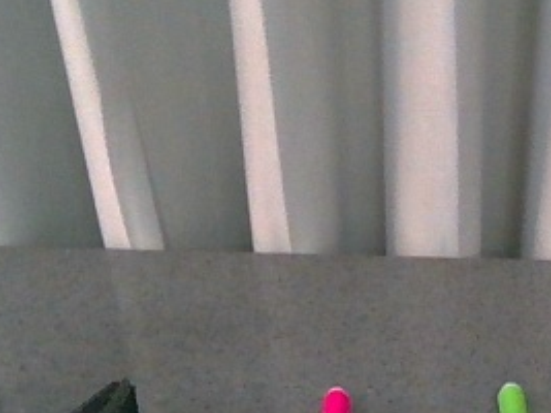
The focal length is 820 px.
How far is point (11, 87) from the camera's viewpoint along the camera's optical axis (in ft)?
2.210

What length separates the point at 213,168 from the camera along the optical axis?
693 mm

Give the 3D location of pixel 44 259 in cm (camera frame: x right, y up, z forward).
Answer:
(-18.4, -4.3, 69.8)

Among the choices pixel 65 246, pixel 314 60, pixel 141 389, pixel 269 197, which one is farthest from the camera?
pixel 65 246

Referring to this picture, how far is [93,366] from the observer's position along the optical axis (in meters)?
0.563

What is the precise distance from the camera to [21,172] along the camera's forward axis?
0.710m

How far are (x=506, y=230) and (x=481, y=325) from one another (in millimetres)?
130

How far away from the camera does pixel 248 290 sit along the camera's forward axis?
632 millimetres

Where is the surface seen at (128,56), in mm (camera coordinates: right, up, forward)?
(-105, 110, 629)

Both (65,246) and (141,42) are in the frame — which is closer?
(141,42)

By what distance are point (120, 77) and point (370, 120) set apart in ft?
0.622

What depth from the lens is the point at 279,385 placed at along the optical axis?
525 millimetres

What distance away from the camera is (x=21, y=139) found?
697 millimetres

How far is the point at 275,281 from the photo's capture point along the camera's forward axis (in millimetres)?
642

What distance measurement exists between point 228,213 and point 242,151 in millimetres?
59

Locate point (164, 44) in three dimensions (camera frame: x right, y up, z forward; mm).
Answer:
(-81, 122, 640)

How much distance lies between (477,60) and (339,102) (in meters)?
0.115

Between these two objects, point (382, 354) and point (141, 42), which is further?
point (141, 42)

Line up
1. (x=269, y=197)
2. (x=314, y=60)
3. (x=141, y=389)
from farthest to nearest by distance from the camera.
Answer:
(x=269, y=197) → (x=314, y=60) → (x=141, y=389)

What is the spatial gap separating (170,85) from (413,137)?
0.631ft

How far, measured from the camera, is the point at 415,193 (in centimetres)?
63.7

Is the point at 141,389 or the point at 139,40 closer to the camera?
the point at 141,389

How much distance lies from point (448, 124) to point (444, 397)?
205 mm
